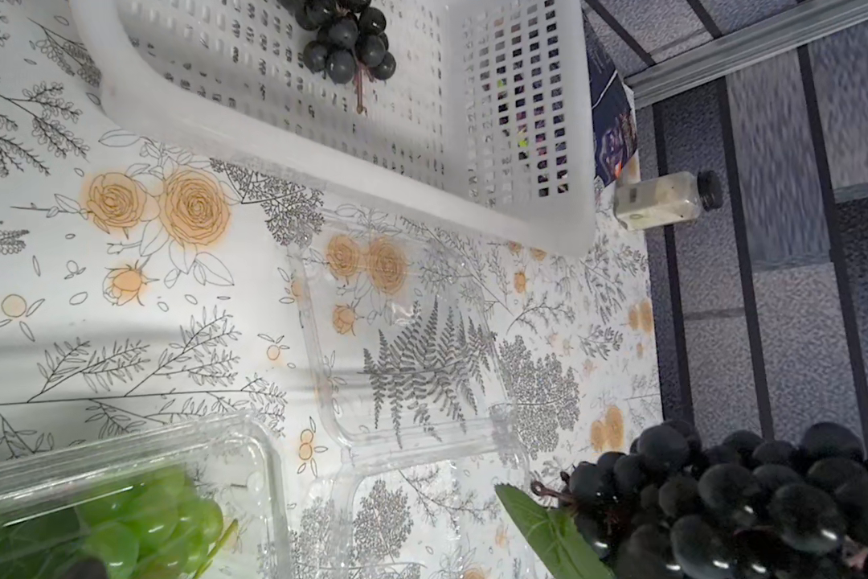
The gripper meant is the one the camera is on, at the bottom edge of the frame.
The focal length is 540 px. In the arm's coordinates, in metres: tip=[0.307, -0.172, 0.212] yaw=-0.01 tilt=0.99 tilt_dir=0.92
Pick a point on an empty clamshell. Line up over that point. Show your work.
Empty clamshell: pixel (411, 368)
Where the gripper would land: (87, 499)
Offset right in the picture ≈ 0.223 m
Offset up in the picture ≈ 0.062 m
Picture right, in the arm's axes = (cos(yaw), sin(yaw)) = (cos(-0.01), sin(-0.01)) = (1.000, -0.010)
Picture up, in the arm's axes = (-sin(yaw), cos(yaw)) = (0.010, 1.000)
Move = offset right × picture right + offset up × picture up = 0.223 × (1.000, -0.010) + 0.062 × (0.010, 1.000) = (0.224, 0.060) m
New position = tip + move = (0.307, -0.172) + (0.224, 0.060) = (0.531, -0.112) m
Length of the move = √(0.224² + 0.060²) = 0.232 m
Lined up already (within 0.02 m)? 0.232 ≥ 0.02, so no
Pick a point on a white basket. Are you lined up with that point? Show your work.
White basket: pixel (521, 41)
Where the gripper would land: (87, 499)
Offset right in the picture ≈ 0.279 m
Offset up in the picture ≈ 0.302 m
Picture right, in the arm's axes = (cos(yaw), sin(yaw)) = (cos(-0.01), sin(-0.01)) = (1.000, -0.010)
Picture up, in the arm's axes = (-sin(yaw), cos(yaw)) = (0.010, 1.000)
Move = offset right × picture right + offset up × picture up = 0.279 × (1.000, -0.010) + 0.302 × (0.010, 1.000) = (0.282, 0.299) m
New position = tip + move = (0.307, -0.172) + (0.282, 0.299) = (0.589, 0.127) m
Length of the move = √(0.282² + 0.299²) = 0.411 m
Lined up (within 0.02 m)? 0.411 ≥ 0.02, so no
